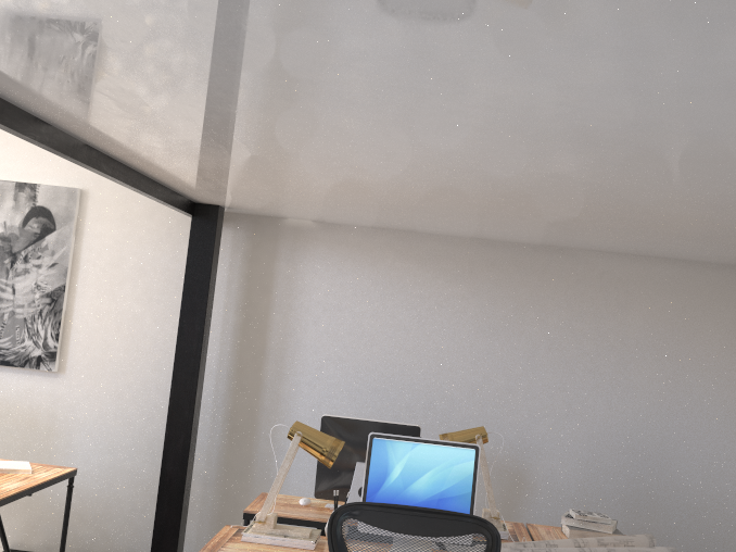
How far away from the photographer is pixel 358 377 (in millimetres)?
6126

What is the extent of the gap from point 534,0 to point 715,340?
477cm

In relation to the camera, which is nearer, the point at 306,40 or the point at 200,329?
the point at 306,40

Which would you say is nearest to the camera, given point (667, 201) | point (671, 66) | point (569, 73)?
point (671, 66)

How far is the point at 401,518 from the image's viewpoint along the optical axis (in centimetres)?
323

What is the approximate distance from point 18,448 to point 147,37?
464cm

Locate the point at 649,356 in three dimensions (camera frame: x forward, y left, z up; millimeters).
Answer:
(6016, -1774, -509)

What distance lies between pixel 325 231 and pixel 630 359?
6.87 ft

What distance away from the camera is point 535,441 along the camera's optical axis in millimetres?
6032

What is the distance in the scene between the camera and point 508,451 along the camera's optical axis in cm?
604

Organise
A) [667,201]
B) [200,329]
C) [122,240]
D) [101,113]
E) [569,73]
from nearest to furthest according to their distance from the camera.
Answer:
1. [569,73]
2. [101,113]
3. [667,201]
4. [200,329]
5. [122,240]

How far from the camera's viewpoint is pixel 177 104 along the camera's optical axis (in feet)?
9.84

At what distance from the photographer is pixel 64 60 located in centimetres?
259

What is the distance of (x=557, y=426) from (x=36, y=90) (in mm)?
4032

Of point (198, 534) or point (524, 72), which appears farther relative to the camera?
point (198, 534)

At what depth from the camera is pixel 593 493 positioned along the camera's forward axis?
5.99 meters

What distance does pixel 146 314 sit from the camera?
6.23 meters

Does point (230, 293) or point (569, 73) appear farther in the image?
point (230, 293)

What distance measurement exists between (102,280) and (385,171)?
3047mm

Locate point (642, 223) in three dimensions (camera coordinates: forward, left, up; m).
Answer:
(4.51, -1.30, 0.25)

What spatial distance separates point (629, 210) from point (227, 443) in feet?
10.4

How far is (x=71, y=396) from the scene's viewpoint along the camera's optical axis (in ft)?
20.5

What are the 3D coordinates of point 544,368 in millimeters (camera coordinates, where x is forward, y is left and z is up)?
(6054, -1114, -586)
